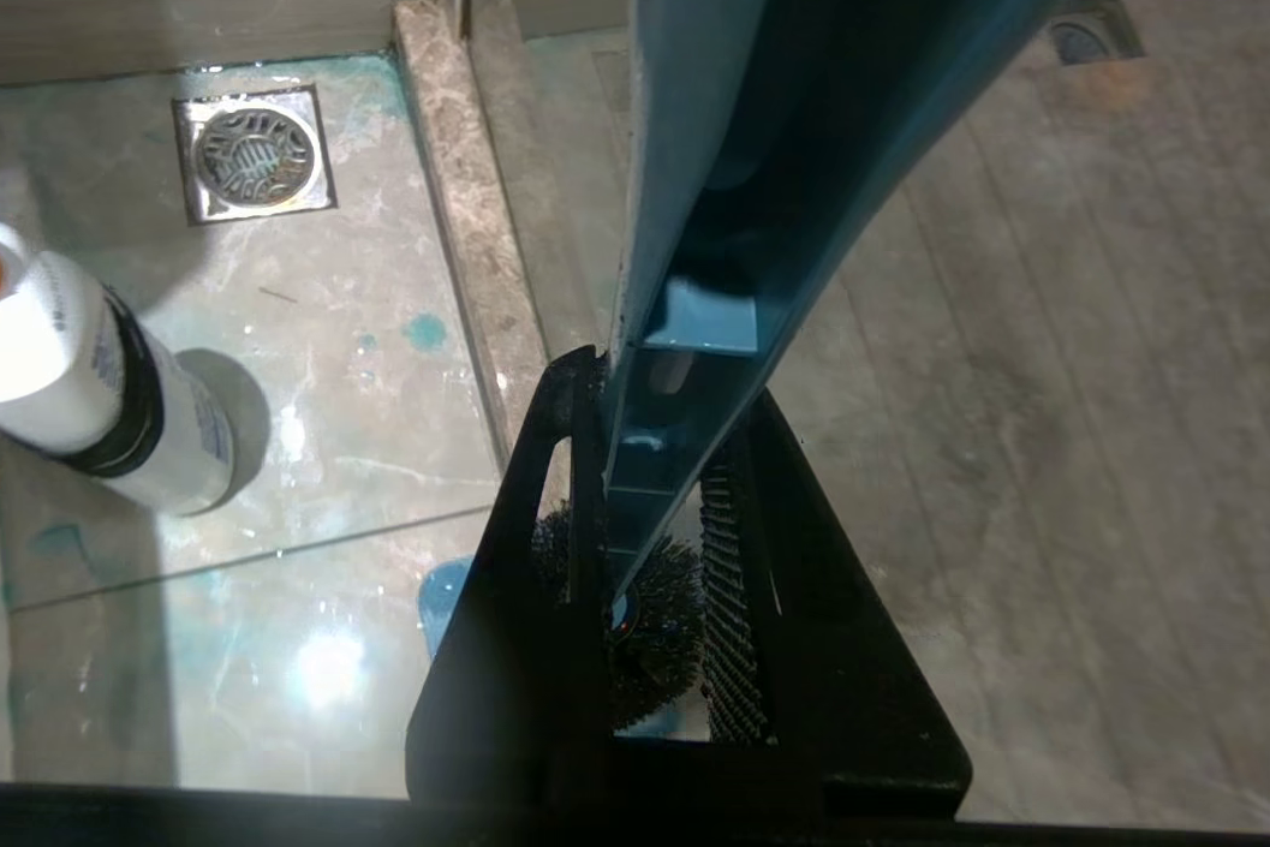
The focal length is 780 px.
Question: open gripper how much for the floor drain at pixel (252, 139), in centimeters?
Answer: I'd estimate 9.7 centimeters.

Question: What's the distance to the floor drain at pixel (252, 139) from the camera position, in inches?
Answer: I'd say 21.6 inches.

